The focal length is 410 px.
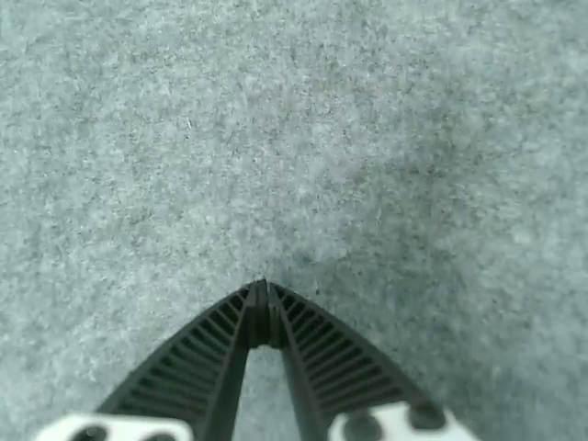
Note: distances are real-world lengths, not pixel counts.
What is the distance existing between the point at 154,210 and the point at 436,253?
0.11m

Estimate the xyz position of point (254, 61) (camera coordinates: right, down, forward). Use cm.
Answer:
(-1.7, -7.2, 18.7)

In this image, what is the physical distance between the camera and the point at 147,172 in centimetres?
17.7

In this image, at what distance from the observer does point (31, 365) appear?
15.8 centimetres

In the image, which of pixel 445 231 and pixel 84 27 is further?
pixel 84 27

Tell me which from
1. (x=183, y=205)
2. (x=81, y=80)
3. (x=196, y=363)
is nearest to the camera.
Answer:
(x=196, y=363)

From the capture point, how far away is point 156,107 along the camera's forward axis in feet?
0.60

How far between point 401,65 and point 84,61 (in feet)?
0.48

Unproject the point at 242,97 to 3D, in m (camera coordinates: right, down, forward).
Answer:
(-0.022, -0.054, 0.183)

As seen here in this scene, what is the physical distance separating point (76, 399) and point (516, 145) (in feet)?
0.64

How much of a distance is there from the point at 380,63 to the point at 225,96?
0.07 meters

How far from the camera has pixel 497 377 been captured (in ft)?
0.47

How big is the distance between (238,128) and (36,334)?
11.5 cm

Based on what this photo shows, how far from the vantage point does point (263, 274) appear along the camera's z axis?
160 millimetres

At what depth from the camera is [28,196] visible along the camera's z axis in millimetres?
178

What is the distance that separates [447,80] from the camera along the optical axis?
0.18m

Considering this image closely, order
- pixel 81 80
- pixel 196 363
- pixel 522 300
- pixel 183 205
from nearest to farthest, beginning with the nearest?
pixel 196 363
pixel 522 300
pixel 183 205
pixel 81 80

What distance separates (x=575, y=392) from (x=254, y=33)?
0.19m

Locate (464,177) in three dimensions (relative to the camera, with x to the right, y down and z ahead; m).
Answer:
(0.068, -0.017, 0.165)

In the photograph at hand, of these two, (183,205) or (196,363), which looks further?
(183,205)

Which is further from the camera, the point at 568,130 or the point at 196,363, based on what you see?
the point at 568,130

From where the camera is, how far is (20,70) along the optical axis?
0.20 meters

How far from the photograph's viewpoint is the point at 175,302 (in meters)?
0.16
